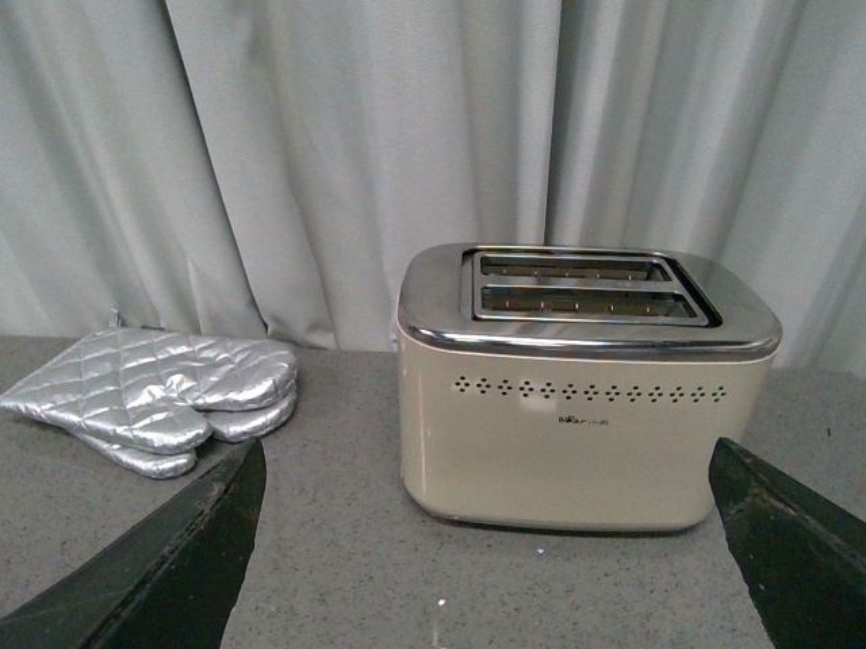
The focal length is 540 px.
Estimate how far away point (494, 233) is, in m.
0.576
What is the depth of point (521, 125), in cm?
50.5
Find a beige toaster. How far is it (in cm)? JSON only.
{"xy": [575, 379], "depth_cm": 33.1}
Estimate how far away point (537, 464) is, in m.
0.374
